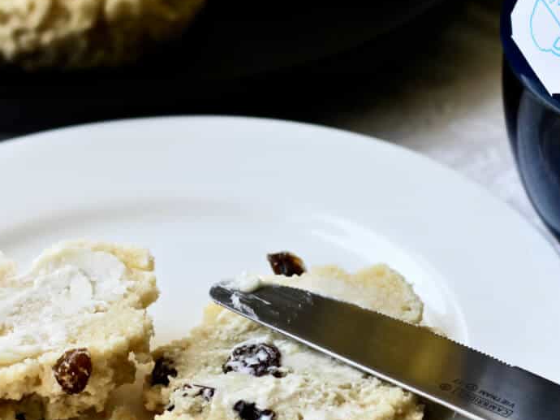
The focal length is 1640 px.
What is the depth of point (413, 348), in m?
0.42
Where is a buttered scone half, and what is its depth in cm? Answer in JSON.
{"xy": [282, 396], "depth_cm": 40.6}
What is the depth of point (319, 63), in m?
0.55
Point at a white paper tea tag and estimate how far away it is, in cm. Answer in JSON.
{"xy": [556, 16], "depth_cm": 41.6}
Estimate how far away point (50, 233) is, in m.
0.49
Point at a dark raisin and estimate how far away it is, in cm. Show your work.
Location: (254, 359)
Opposite edges: (226, 361), (280, 358)
Apparent size = √((280 − 226)² + (361 − 358)²) = 54 px
Real size ≈ 1.4 cm
Depth = focal length × real size / apparent size = 1640 × 1.4 / 54 = 42.5 cm
